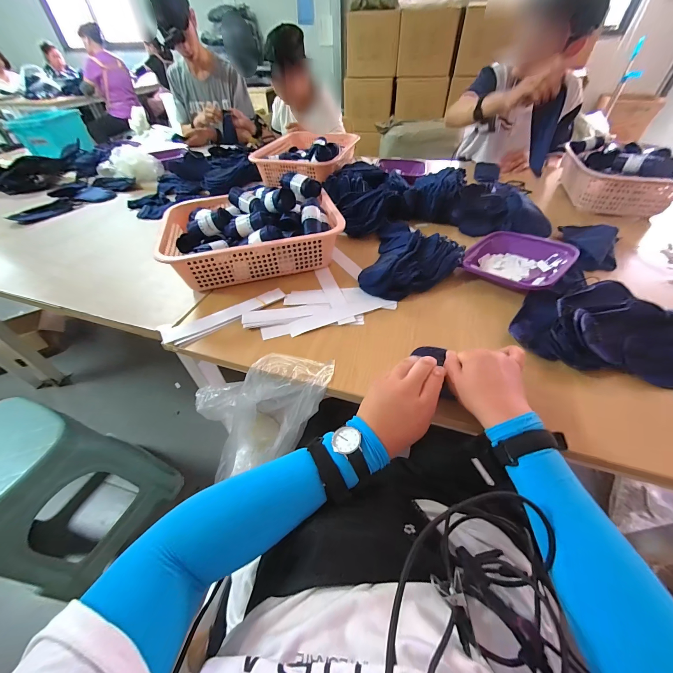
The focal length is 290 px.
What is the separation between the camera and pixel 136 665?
216 mm

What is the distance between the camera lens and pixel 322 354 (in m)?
0.504

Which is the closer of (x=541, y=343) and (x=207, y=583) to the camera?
(x=207, y=583)

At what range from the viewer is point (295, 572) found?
1.066 feet

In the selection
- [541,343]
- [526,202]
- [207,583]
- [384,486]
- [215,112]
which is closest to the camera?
[207,583]

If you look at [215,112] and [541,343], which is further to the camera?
[215,112]

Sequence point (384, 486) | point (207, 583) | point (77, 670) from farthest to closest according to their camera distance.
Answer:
point (384, 486)
point (207, 583)
point (77, 670)

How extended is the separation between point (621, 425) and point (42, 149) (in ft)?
7.327

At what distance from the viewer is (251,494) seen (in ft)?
1.158

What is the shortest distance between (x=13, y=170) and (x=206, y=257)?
4.054ft

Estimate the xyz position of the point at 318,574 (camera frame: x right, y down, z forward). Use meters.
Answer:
(-0.020, 0.263, 0.319)

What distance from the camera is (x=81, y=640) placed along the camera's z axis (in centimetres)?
21.4

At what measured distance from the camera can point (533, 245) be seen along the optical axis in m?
0.641

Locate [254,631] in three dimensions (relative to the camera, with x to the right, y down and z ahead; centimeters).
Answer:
(-8.0, 28.9, 28.3)

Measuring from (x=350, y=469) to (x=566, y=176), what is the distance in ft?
3.712

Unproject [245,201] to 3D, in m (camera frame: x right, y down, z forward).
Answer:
(-0.215, -0.322, 0.687)

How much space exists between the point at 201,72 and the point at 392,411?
1.829 metres

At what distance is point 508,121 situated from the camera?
3.678 feet

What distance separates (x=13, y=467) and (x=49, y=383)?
1160mm

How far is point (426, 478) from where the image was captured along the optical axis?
49.6cm

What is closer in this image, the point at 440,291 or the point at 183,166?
the point at 440,291

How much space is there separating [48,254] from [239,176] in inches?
24.56

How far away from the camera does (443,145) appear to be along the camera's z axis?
7.359 feet
